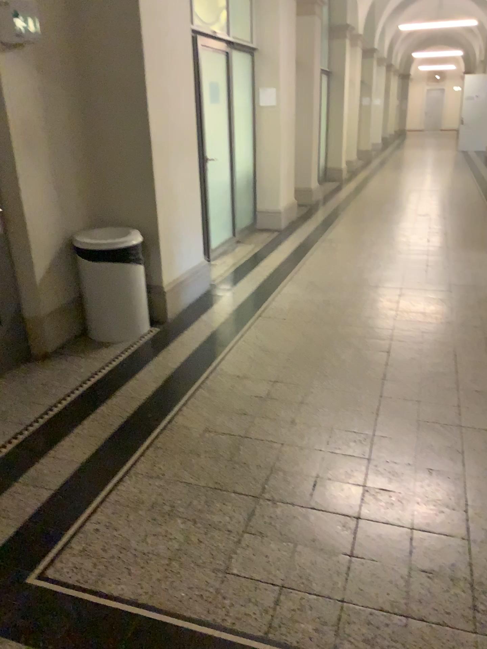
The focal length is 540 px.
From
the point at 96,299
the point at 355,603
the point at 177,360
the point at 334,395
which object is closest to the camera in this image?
the point at 355,603

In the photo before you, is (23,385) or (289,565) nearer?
(289,565)

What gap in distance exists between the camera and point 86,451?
2551 mm

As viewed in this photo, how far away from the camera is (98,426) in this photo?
2760mm

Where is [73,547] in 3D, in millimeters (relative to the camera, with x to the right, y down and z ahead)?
(-621, 847, 1981)

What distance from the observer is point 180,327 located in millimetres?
4008

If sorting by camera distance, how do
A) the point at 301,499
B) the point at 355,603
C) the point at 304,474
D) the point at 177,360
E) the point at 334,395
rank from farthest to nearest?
the point at 177,360, the point at 334,395, the point at 304,474, the point at 301,499, the point at 355,603

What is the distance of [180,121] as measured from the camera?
4.09 meters

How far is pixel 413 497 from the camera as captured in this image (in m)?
2.20

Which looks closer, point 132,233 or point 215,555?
point 215,555

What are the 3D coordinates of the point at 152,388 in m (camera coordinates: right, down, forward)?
(-0.52, 0.41, 3.13)

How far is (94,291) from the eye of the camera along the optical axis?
3689mm

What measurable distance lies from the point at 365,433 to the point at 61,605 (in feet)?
5.03

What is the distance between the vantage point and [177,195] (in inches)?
165

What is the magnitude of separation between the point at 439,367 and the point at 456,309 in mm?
1065

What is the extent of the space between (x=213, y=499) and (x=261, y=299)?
249cm

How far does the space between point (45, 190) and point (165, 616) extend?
268 cm

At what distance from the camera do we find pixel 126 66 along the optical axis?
3.58 m

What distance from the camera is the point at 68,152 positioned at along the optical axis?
363 cm

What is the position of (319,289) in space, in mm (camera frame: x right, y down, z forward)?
(676, -249, 4723)

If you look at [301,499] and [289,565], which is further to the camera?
[301,499]

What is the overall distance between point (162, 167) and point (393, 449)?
259 cm

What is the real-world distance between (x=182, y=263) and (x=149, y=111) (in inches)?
47.5
